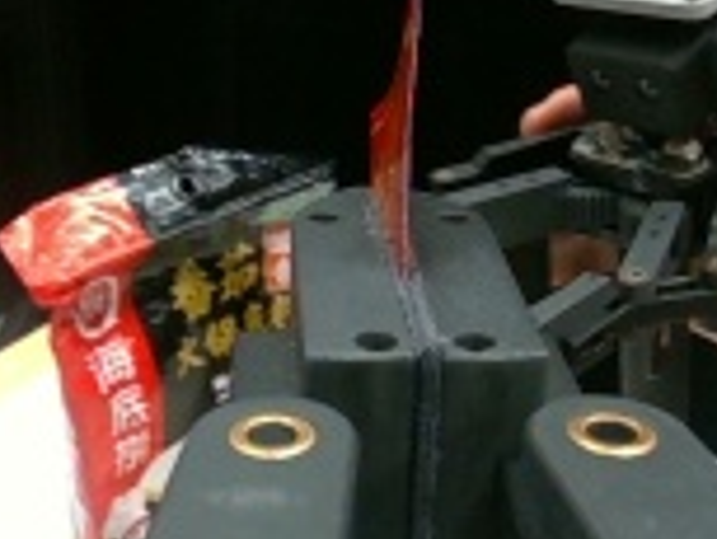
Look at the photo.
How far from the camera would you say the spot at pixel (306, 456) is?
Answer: about 76 mm
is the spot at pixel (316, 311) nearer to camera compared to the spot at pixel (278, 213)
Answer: yes
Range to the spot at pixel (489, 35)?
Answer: about 1270 mm
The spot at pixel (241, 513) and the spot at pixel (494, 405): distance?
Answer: about 28 mm
